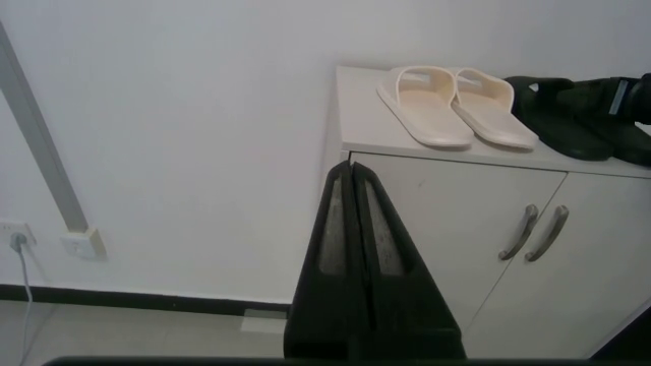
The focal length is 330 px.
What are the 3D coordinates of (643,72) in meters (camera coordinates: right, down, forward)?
(0.652, -0.231, 0.663)

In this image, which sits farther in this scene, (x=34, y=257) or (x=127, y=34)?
(x=34, y=257)

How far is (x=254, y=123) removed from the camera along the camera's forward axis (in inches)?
26.35

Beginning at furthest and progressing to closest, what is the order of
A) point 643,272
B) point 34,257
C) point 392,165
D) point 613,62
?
1. point 34,257
2. point 613,62
3. point 643,272
4. point 392,165

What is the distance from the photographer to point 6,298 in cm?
94.1

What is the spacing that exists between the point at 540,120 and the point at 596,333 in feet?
1.491

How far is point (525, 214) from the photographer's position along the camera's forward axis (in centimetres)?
43.9

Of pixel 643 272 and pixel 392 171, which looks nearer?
pixel 392 171

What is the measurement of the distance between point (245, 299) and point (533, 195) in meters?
0.817

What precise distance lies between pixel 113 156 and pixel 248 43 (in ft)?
1.271

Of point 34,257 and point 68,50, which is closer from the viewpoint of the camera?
point 68,50

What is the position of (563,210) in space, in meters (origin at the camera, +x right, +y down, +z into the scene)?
(0.315, 0.033, 0.429)

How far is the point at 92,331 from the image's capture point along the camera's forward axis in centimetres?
92.2

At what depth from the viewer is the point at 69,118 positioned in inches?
25.82

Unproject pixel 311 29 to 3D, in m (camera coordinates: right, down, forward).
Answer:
(-0.022, -0.279, 0.587)

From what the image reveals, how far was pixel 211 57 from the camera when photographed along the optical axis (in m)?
0.603

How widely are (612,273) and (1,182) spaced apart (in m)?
1.210

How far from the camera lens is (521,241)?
1.468ft

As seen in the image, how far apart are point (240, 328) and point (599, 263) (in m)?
0.879

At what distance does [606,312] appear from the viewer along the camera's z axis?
570 mm

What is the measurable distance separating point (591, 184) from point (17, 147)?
40.26 inches

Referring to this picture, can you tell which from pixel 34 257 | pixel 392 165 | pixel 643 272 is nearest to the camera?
pixel 392 165

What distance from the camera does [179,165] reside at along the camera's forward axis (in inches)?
28.30
